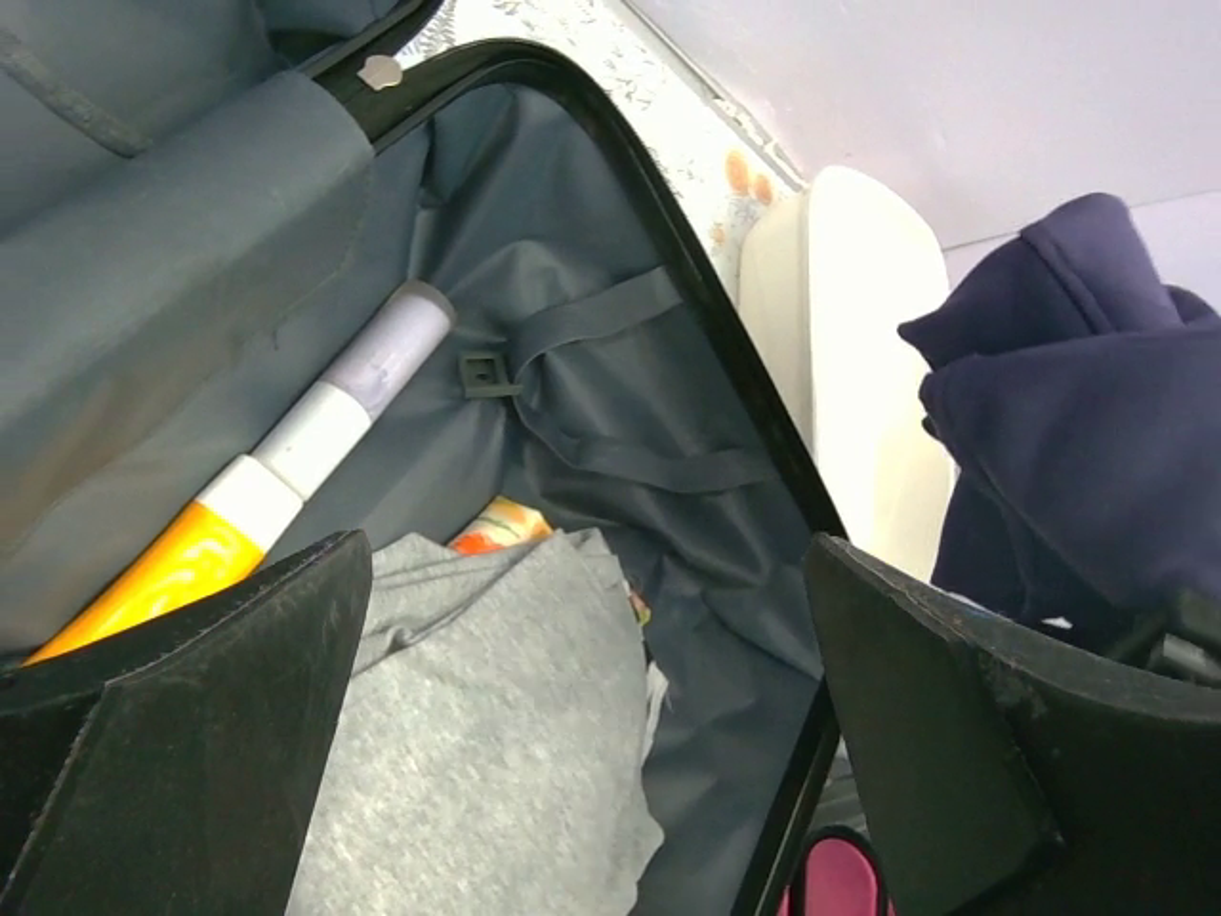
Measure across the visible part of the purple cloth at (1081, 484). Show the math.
Actual span ≈ 16.6 cm
Edge pixels: (1046, 218), (1101, 633)
Span in the image = √((1101 − 1046)² + (633 − 218)²) = 419 px
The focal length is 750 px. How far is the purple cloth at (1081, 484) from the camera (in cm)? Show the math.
Distance from the camera = focal length × actual span / span in the image = 750 × 16.6 / 419 = 29.7 cm
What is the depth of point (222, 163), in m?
0.213
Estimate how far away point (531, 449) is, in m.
0.402
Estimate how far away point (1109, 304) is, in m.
0.284
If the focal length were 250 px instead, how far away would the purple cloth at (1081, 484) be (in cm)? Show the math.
Distance from the camera = focal length × actual span / span in the image = 250 × 16.6 / 419 = 9.9 cm
